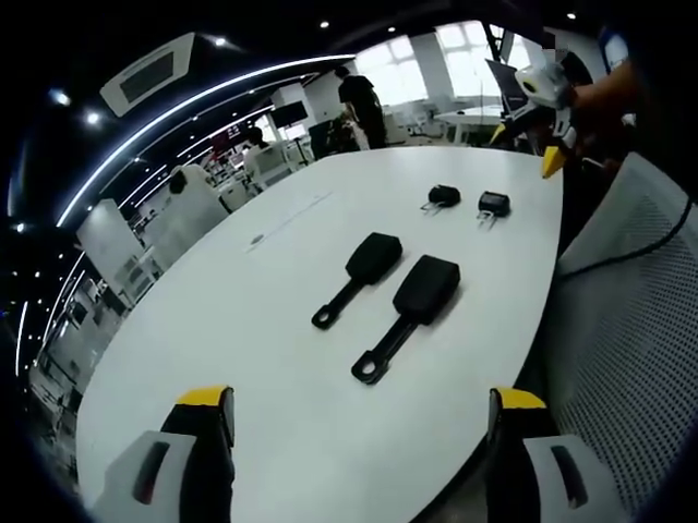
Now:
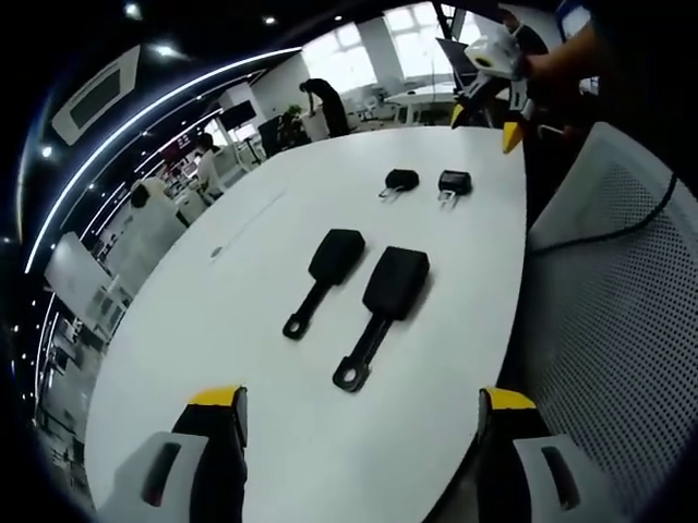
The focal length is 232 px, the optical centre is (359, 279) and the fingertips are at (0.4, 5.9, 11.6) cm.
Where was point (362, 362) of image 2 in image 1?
[383, 357]
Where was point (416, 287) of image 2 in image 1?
[445, 295]
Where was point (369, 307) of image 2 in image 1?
[397, 309]
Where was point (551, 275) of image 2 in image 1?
[575, 296]
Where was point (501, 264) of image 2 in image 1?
[529, 283]
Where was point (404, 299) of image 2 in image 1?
[432, 304]
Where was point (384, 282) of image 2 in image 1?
[415, 287]
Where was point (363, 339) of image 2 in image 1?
[388, 336]
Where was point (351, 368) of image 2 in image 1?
[371, 362]
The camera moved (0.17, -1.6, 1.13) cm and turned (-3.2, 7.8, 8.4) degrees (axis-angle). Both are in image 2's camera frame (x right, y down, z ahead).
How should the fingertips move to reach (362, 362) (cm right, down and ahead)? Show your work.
In image 1: (383, 357)
Lens distortion: small
Corrected for the turn = (383, 357) rotated by (3.2, -7.8, -8.4) degrees = (361, 340)
Shift in y = 340 - 362 = -22 px
Pixels from centre = 340 - 279 = 61 px
Depth = (focal length * move down - pixels from centre * move ahead) / shift = (232 * (-1.6) - 61 * 1.13) / (-22) = (-371.2 - 68.93) / (-22) = -440.13 / (-22) = 20.0 cm
Right of the camera: about 0.3 cm
Down from the camera: about 7.5 cm
Offset = (right, down, depth) - fingertips = (0.3, 7.5, 20.0) - (0.4, 5.9, 11.6) = (-0.1, 1.6, 8.4) cm
Between the fingers? no
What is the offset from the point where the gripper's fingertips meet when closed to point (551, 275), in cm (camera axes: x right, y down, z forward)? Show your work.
In image 1: (575, 296)
Lens distortion: too large to triangulate
Depth by eye: about 18.5 cm
Right of the camera: about 20.5 cm
Down from the camera: about -0.4 cm
Offset = (right, down, depth) - fingertips = (20.5, -0.4, 18.5) - (0.4, 5.9, 11.6) = (20.1, -6.3, 6.9) cm
Between the fingers? no
